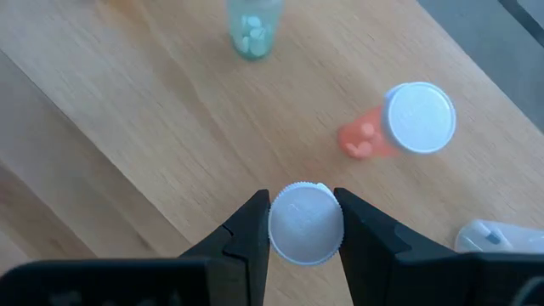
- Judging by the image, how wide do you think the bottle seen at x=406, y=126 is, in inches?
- It's about 0.9 in across.
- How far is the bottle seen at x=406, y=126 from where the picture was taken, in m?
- Depth: 0.094 m.
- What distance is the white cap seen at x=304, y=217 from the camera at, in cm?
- 8.5 cm from the camera.
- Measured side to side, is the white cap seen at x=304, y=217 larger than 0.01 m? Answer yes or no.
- yes
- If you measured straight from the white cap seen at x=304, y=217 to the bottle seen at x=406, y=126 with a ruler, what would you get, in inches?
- Estimated: 1.9 in.
